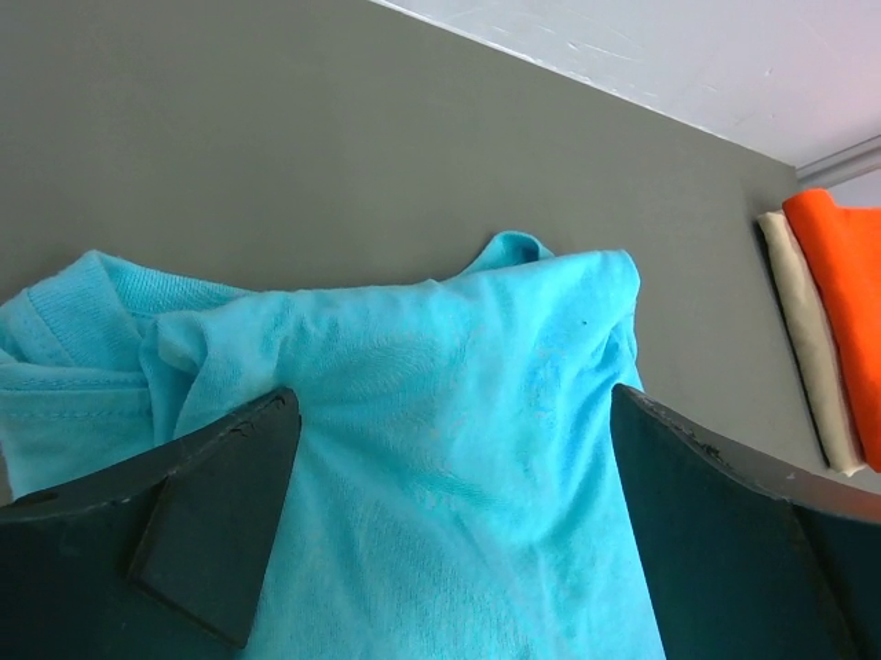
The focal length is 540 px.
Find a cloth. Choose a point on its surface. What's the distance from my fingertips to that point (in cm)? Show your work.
Where the fingertips would meet: at (450, 400), depth ~ 14.9 cm
Cloth: at (808, 329), depth ~ 46.4 cm
Ahead = object depth - fingertip depth = 46.4 - 14.9 = 31.5 cm
Right of the fingertips ~ 31.4 cm
Down from the fingertips ~ -2.0 cm
Straight-line distance = sqrt(ahead**2 + right**2 + down**2) = sqrt(31.5**2 + 31.4**2 + (-2.0)**2) = 44.5 cm
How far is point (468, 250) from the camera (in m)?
0.24
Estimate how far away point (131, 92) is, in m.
0.16
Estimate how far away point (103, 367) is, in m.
0.14
